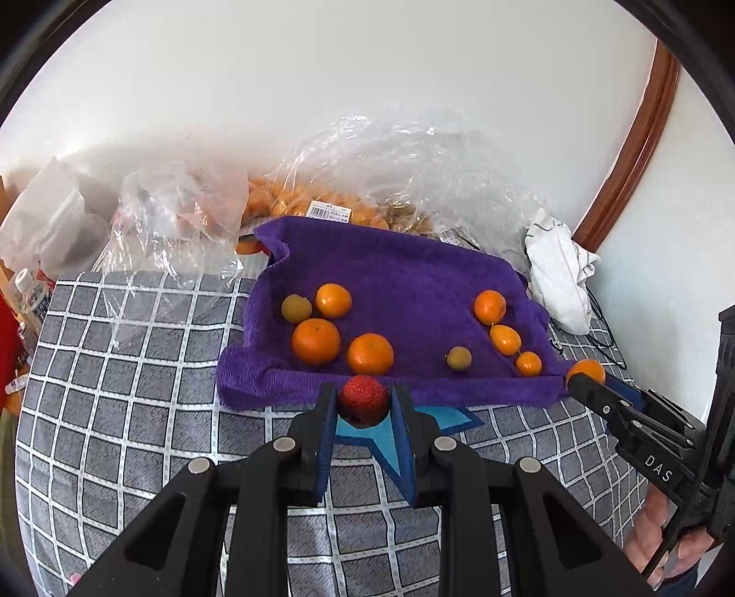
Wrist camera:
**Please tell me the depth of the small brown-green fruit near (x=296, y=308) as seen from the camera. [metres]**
0.248 m

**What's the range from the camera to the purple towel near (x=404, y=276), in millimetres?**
345 mm

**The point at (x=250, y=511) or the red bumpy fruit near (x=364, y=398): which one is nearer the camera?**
The point at (x=250, y=511)

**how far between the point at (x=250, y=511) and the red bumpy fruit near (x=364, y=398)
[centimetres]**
6.6 cm

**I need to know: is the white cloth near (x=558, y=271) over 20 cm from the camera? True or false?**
True

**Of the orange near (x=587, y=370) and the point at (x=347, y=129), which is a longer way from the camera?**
The point at (x=347, y=129)

